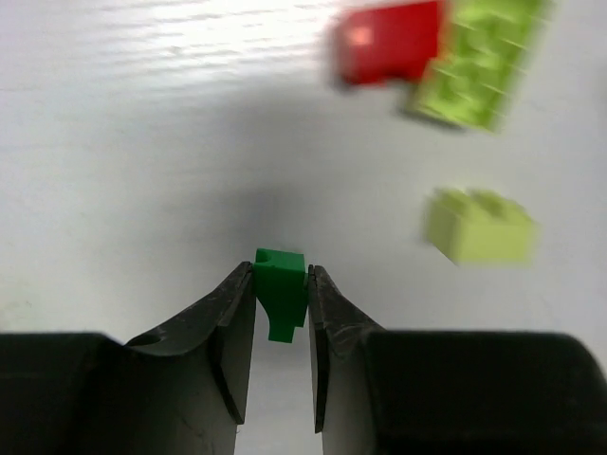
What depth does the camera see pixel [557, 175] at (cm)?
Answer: The depth is 17.1 cm.
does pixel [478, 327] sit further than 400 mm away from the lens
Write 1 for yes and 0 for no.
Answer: 0
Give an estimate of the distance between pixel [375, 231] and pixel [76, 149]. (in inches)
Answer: 5.2 in
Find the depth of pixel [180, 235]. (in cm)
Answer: I'd say 16.8 cm.
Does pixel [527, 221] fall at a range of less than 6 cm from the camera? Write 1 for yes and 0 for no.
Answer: 0
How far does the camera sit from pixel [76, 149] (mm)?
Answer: Close to 150 mm.
